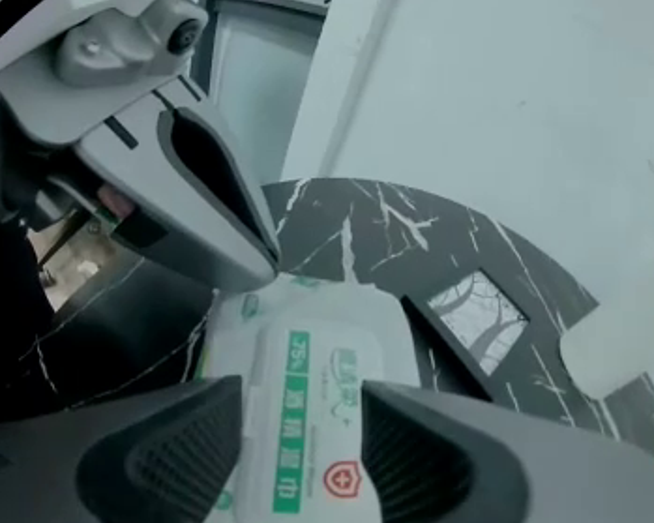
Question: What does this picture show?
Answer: A gripper reaches for a white and green pack of wipes on a dark round table with a marble pattern, with another robot gripper and a framed picture of bare branches nearby.

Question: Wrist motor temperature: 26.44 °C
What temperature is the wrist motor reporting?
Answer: The wrist motor is reporting 26.44 °C.

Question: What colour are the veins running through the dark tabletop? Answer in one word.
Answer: White

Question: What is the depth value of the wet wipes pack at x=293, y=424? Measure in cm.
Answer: It's roughly 11.4 cm from the lens.

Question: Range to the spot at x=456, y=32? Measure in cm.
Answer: 39.3 cm.

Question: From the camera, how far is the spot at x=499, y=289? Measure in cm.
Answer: Depth: 30.9 cm.

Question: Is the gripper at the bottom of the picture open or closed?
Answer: The gripper is open, with its two fingers apart on either side of a white pack.

